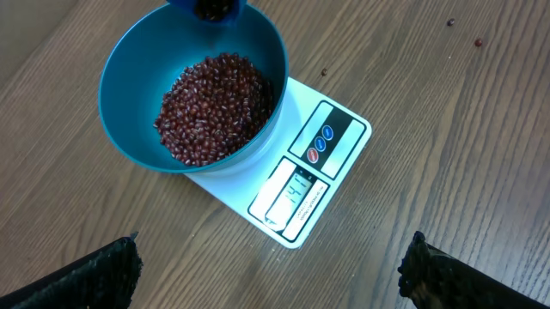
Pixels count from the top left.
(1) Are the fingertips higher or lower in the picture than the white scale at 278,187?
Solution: lower
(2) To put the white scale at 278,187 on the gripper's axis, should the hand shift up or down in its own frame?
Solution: down
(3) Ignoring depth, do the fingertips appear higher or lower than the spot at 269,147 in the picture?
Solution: lower
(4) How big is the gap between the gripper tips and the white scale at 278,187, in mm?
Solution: 183 mm
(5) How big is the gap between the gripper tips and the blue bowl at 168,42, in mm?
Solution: 263 mm
